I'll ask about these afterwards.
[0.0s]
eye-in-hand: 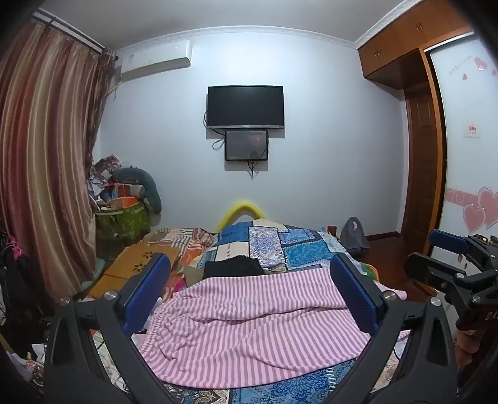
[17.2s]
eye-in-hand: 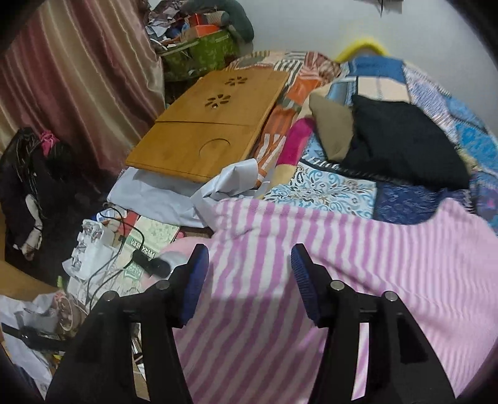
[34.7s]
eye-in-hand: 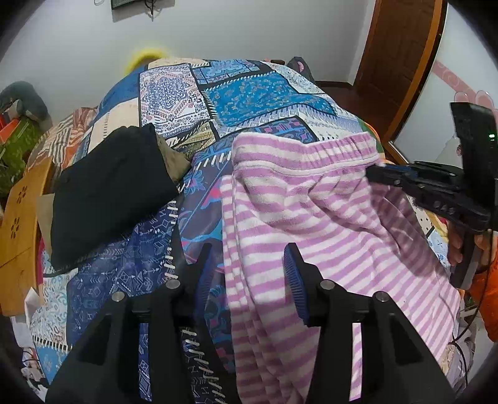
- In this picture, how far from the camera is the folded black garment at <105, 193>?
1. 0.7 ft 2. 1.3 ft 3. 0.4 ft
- 1
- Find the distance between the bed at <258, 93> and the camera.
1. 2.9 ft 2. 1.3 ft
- 2
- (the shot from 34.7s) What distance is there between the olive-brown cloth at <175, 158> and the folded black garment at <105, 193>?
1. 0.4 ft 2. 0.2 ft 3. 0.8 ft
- 1
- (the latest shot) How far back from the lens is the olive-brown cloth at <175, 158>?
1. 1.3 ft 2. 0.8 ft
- 2
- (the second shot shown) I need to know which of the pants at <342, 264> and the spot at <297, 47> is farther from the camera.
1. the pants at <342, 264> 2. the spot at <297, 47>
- 2
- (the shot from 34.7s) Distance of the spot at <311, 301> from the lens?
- 0.2 ft
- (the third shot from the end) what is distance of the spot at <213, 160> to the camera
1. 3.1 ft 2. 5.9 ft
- 2
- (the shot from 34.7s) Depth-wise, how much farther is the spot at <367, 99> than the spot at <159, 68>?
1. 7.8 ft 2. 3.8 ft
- 2
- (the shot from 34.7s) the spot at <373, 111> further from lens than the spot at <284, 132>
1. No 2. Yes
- 2
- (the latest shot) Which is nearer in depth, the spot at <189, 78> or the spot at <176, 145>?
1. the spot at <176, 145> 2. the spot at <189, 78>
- 1
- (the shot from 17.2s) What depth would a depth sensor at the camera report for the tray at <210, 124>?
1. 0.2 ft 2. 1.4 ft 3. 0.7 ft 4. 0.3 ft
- 2
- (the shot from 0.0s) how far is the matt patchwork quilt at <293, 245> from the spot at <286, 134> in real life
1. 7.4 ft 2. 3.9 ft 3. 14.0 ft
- 2
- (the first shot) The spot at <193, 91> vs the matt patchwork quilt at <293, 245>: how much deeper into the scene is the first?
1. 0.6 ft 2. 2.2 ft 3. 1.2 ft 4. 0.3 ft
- 2
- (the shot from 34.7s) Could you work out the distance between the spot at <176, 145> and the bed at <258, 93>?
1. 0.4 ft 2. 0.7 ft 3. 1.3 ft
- 2
